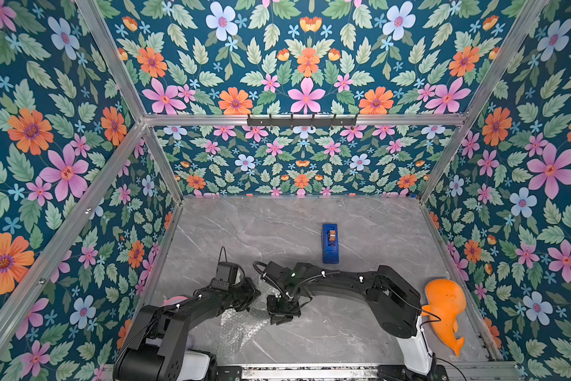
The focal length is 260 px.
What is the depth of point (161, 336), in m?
0.48
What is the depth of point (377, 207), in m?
1.18
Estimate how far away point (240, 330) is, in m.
0.84
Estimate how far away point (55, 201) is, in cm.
62.3
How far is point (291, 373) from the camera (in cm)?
76.8
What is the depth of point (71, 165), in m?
0.67
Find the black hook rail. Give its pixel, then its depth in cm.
(292, 121), 93.6 cm
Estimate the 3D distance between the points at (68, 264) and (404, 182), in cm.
127.8
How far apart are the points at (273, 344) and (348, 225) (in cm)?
57.2
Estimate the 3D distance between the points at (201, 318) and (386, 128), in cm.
91.9
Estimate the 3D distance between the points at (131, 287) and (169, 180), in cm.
48.5
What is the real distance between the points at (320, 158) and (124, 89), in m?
0.75
